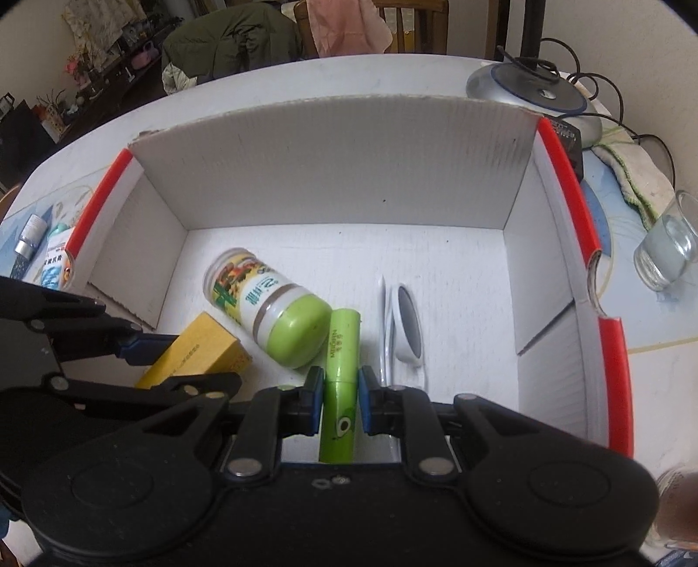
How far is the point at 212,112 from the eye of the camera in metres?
0.376

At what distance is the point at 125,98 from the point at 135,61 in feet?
1.689

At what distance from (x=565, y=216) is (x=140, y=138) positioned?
0.260 m

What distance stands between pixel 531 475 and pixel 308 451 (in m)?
0.152

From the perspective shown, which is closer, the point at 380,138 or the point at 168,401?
the point at 168,401

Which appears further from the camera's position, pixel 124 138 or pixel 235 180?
pixel 124 138

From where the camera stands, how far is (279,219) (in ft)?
0.820

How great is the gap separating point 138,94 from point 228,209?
11.909ft

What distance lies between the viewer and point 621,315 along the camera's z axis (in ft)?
0.597

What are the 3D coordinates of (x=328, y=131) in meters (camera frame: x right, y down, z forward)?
(-0.008, -0.098, 0.173)

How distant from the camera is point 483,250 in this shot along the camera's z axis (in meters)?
0.221

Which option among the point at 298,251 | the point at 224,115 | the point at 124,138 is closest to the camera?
the point at 224,115

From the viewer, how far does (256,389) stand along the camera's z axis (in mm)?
201

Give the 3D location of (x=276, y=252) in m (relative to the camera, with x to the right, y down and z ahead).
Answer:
(-0.051, -0.035, 0.245)

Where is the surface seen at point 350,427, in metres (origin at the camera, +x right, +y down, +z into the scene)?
(0.003, 0.055, 0.131)

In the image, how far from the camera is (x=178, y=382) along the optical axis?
5.13 inches

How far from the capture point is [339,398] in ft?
0.438

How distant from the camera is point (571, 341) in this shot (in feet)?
0.377

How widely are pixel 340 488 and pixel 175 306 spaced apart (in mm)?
232

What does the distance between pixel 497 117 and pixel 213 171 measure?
0.188 metres

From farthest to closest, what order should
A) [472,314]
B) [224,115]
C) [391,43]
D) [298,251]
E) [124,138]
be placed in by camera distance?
[391,43] > [124,138] > [298,251] > [472,314] > [224,115]

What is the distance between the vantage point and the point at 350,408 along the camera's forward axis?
0.437ft

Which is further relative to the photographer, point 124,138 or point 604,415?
point 124,138
